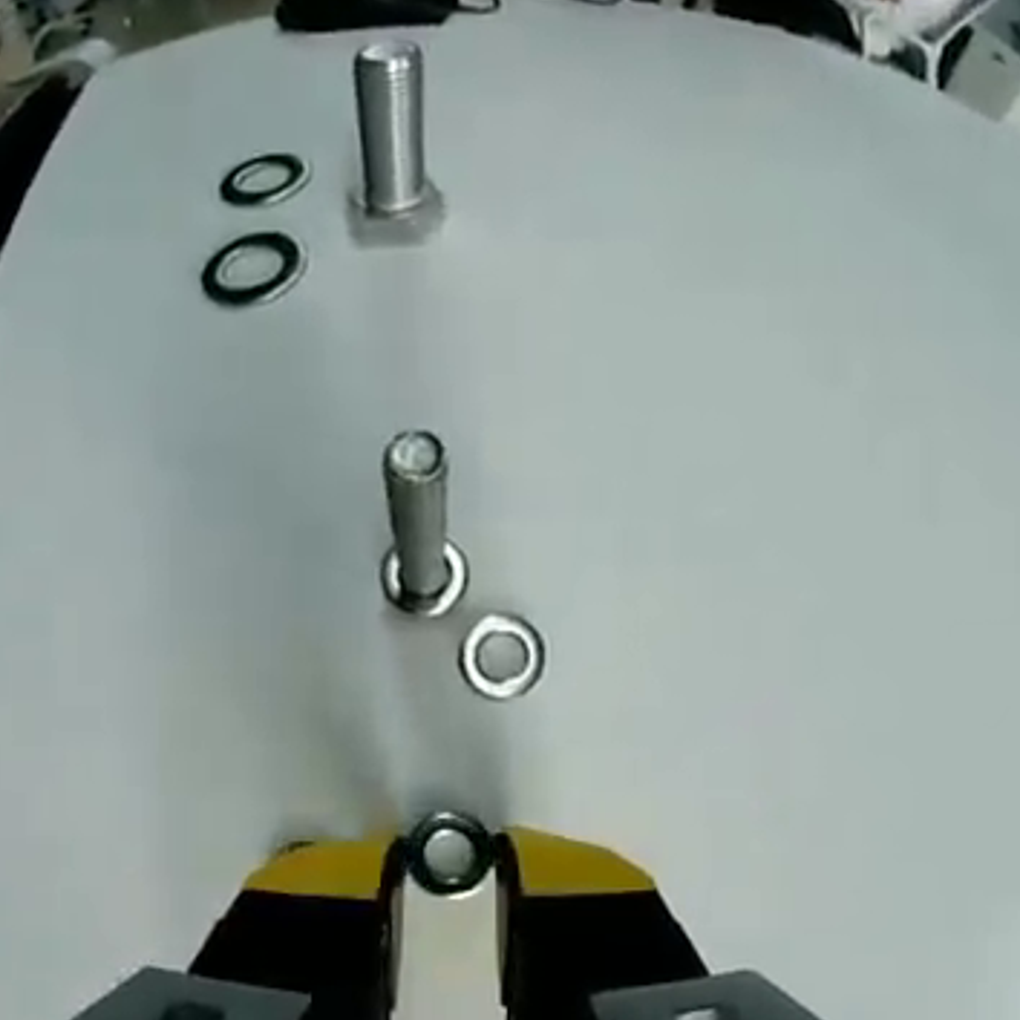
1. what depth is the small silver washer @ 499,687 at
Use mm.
approximately 133 millimetres
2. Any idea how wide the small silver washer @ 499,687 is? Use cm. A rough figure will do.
approximately 2 centimetres
